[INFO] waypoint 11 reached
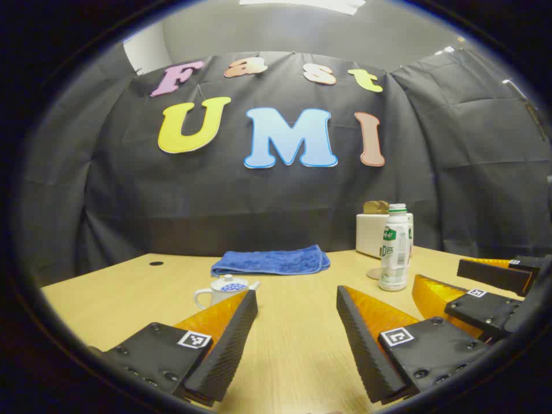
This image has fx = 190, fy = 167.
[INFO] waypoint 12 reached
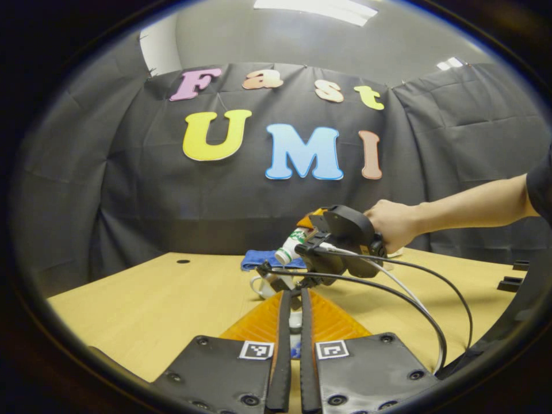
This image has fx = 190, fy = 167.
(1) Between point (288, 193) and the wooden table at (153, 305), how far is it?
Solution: 72.3 centimeters.
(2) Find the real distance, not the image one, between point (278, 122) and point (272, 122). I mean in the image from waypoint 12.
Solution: 3.0 centimeters.
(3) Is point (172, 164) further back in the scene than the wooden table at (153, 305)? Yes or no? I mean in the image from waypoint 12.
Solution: Yes.
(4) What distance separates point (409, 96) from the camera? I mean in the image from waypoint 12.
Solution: 81.9 centimeters.
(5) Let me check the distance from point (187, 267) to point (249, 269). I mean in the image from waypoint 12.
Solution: 24.5 centimeters.
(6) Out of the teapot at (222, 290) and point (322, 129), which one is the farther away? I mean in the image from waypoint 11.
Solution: Point (322, 129).
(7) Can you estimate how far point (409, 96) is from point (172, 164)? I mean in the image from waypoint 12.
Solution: 161.0 centimeters.
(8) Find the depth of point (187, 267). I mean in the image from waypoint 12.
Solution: 60.6 centimeters.
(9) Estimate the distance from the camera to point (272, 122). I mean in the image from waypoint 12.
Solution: 87.7 centimeters.
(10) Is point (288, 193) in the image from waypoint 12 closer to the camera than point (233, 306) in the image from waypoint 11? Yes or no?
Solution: No.
